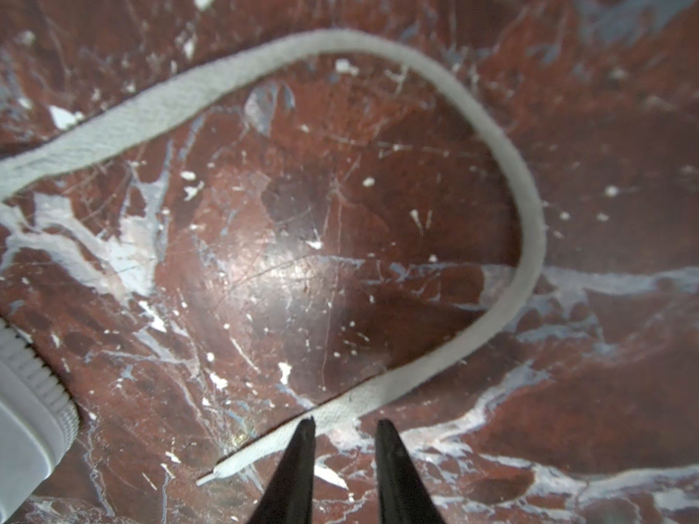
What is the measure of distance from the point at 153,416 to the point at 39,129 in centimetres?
11.0

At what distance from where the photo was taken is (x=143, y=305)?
0.318 ft

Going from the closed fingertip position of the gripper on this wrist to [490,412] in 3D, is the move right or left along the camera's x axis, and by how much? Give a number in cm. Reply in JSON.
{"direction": "right", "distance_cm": 5.0}

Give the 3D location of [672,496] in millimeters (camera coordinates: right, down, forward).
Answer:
(114, 77, 107)

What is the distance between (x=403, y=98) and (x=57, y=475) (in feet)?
0.87

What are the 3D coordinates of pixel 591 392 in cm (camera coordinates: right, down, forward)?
(7.2, 3.7, 9.0)

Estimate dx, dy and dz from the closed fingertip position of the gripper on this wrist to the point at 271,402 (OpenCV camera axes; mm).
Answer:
(-27, 0, 18)

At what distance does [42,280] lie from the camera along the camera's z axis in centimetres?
9.8

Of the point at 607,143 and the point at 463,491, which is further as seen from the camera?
the point at 463,491

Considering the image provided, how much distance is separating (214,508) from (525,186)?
0.682ft

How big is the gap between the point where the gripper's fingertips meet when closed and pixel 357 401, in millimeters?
14

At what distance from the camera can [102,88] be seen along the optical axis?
2.64 inches

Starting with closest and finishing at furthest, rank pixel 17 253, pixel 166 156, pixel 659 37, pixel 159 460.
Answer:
pixel 659 37
pixel 166 156
pixel 17 253
pixel 159 460

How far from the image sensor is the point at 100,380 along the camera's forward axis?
0.12 meters

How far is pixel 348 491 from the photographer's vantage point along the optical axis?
0.13 metres

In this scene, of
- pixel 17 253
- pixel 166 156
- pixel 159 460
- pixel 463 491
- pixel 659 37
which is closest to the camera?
pixel 659 37

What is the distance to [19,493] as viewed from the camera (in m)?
0.11

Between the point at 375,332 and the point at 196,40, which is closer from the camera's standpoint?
the point at 196,40

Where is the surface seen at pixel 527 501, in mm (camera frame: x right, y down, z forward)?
(71, 90, 120)

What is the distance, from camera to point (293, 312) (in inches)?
3.56

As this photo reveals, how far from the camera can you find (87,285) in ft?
0.32

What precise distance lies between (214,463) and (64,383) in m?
0.07

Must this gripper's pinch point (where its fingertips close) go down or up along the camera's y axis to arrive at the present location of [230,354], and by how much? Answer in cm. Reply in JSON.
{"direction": "up", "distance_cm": 2.0}

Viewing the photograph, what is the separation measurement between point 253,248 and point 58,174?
2.20 inches

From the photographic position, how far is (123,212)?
0.267 feet

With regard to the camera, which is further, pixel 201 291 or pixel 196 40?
pixel 201 291
